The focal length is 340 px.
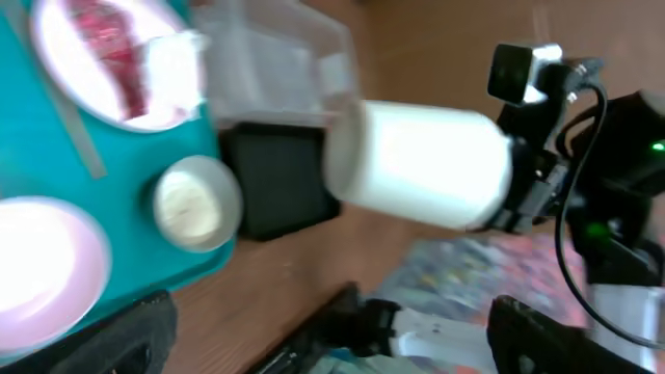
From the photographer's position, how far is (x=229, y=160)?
1.652ft

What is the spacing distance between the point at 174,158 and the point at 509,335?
1.463 feet

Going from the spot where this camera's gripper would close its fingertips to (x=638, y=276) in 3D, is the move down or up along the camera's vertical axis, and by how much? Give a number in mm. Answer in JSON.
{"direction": "down", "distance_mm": 47}

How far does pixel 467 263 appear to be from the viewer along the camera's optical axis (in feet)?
3.498

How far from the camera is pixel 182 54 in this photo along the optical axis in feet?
1.456

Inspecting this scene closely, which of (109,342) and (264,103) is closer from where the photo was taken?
(109,342)

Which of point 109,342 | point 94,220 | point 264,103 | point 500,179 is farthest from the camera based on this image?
point 264,103

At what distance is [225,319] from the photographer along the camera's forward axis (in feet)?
1.580

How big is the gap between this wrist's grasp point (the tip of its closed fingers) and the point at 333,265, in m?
0.639

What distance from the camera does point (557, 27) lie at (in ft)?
2.683

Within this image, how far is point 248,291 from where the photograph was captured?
524mm

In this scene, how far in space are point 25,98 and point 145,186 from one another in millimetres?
139

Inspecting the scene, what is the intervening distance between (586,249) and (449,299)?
79.5 centimetres

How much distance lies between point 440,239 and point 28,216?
3.442 ft

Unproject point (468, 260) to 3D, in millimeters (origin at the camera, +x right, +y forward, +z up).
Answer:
(425, 1067, -228)

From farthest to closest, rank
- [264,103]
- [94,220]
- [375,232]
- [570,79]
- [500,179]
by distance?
[375,232] > [264,103] > [94,220] > [570,79] > [500,179]

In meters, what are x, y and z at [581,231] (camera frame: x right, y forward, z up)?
(0.223, 0.301, -0.039)

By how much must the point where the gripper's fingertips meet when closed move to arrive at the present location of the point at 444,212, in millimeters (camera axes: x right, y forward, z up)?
(61, 88, 21)

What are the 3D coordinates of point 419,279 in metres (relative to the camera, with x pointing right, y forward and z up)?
(0.283, 1.118, -0.304)

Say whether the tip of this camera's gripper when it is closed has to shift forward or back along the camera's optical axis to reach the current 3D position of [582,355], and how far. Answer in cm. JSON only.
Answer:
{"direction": "back", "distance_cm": 3.3}

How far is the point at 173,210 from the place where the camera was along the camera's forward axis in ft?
1.397

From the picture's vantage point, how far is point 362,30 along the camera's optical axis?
994mm

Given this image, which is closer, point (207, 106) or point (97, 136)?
point (97, 136)

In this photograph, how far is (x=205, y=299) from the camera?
1.506 ft

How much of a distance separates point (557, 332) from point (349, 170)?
114mm

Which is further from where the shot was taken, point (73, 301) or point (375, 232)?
point (375, 232)
